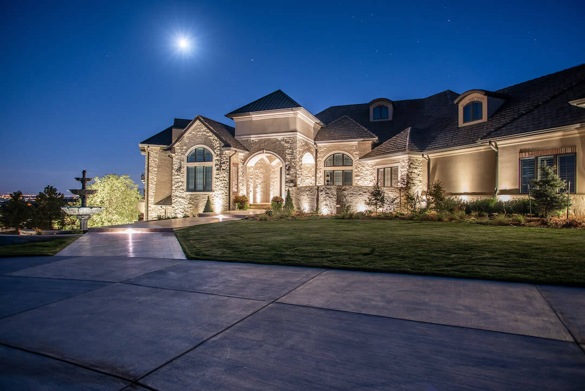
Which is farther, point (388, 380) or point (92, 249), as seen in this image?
point (92, 249)

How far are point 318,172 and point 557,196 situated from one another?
48.4 feet

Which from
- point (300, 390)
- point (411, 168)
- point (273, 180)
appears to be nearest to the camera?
point (300, 390)

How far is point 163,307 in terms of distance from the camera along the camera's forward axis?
3.88m

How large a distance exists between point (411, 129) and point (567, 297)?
19097mm

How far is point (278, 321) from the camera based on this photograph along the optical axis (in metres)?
3.37

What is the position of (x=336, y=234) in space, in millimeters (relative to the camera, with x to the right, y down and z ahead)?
(1377, 1200, 9992)

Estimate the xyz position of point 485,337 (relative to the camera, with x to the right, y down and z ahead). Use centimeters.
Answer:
(178, 131, 295)

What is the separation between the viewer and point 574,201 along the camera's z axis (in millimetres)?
12805

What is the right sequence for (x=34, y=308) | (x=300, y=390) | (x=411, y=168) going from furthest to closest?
(x=411, y=168)
(x=34, y=308)
(x=300, y=390)

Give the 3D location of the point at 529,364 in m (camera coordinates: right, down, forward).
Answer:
(1.83, 1.30, 2.47)

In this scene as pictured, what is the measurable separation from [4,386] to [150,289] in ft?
7.77

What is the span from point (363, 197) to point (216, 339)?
636 inches

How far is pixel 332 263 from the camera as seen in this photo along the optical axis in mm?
6184

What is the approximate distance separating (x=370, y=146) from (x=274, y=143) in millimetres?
6837

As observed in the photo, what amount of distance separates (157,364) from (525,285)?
4.89 metres

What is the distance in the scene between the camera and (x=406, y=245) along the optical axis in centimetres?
769

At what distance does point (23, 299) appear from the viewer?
4.23m

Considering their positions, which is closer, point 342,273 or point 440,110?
point 342,273

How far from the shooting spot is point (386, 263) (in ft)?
19.8

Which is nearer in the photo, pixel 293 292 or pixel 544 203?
pixel 293 292

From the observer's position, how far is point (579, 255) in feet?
20.4

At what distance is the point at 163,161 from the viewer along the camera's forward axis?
27625 millimetres
